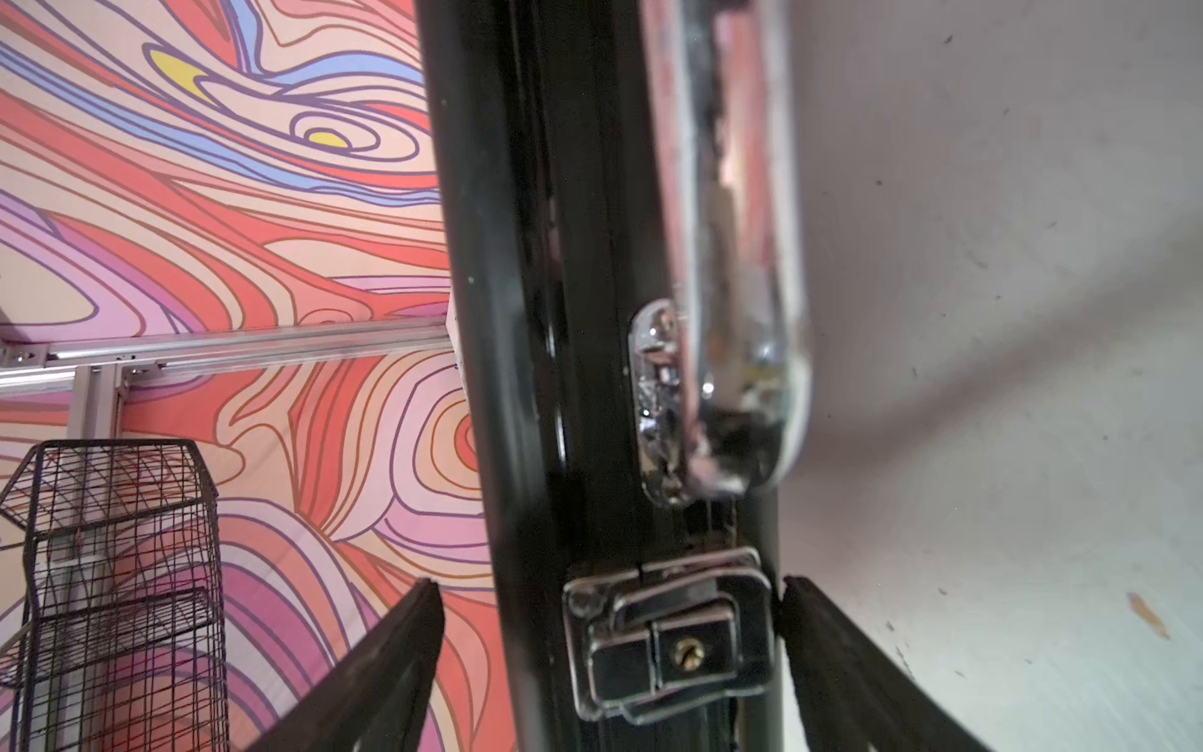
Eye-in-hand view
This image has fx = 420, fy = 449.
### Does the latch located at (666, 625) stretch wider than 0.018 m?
Yes

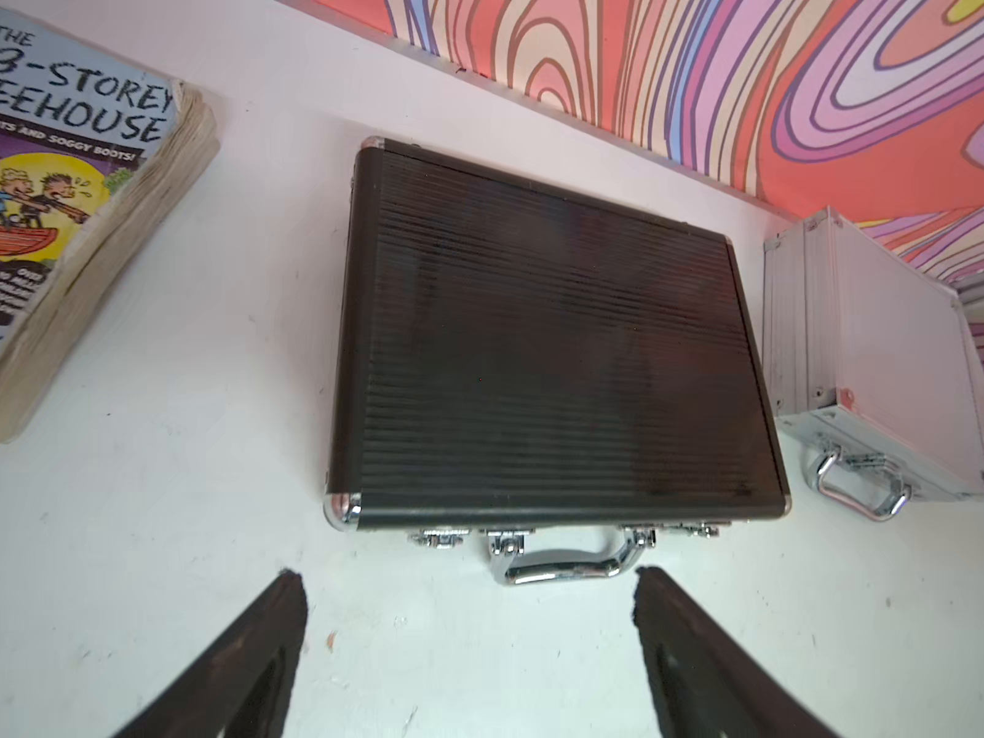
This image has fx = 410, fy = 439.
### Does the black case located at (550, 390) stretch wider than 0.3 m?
No

